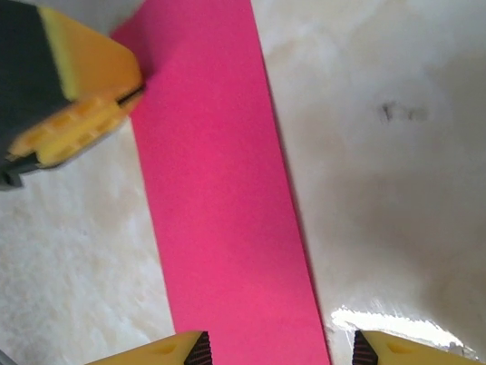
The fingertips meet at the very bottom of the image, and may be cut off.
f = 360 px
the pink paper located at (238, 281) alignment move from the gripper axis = left by 1.8 cm, down by 2.1 cm
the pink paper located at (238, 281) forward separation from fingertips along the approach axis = 5.7 cm
